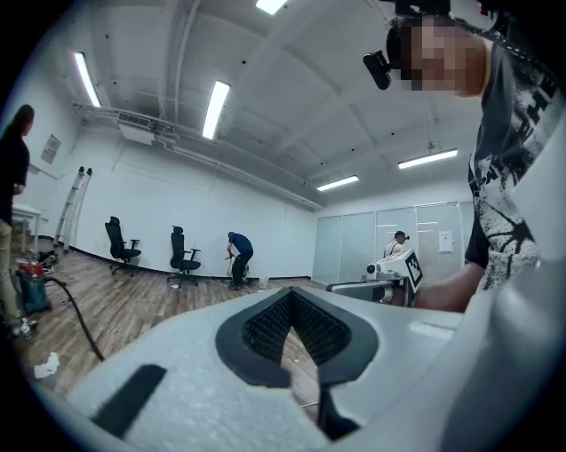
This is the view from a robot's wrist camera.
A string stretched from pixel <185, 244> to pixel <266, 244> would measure 86.5 inches.
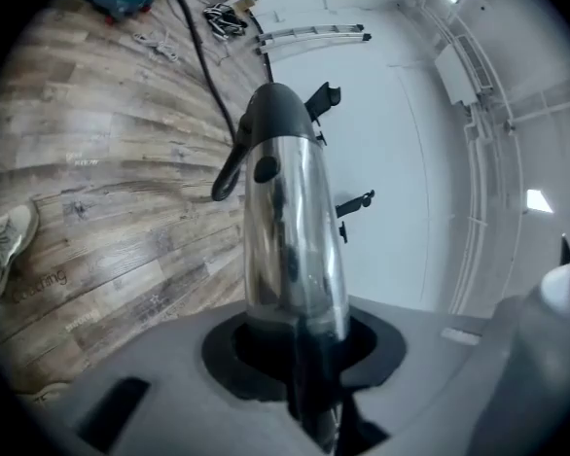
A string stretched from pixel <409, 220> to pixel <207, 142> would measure 99.9 inches.
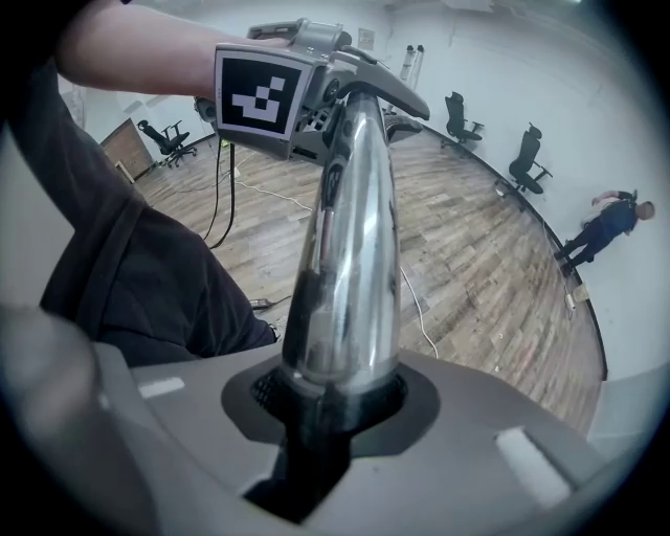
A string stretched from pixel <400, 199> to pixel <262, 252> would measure 47.9 inches.
